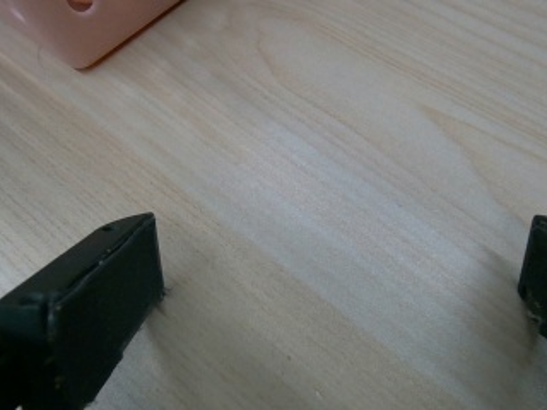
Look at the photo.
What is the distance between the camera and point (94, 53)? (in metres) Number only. 0.152
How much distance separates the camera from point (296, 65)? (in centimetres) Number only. 15.0
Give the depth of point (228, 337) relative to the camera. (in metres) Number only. 0.107
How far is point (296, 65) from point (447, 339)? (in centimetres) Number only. 11.4
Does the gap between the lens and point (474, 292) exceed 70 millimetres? Yes
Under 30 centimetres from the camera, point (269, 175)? Yes
